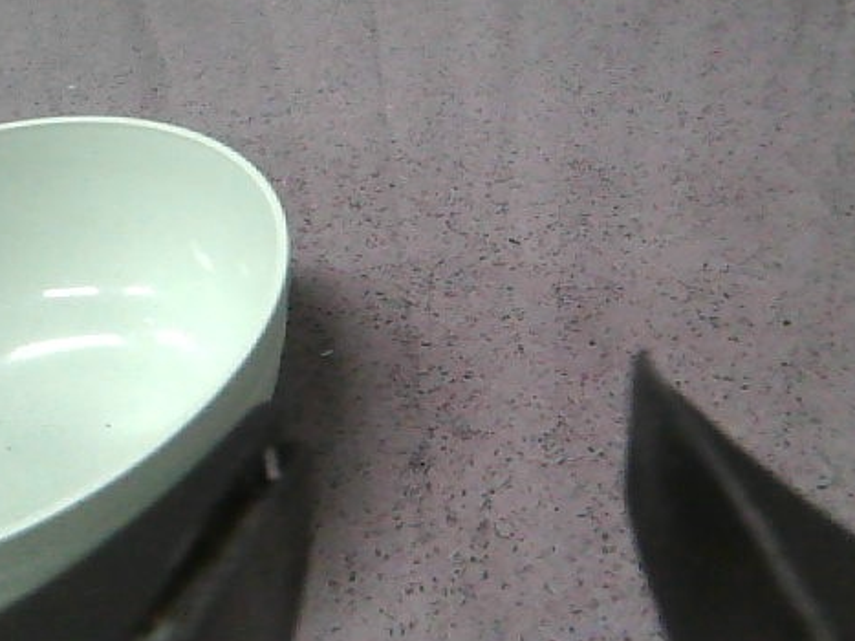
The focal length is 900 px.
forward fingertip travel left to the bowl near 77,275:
0.246 m
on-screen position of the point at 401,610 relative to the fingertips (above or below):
below
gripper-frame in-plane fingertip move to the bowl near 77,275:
left: 0.158 m, down: 0.086 m
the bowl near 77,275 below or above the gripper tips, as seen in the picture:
above
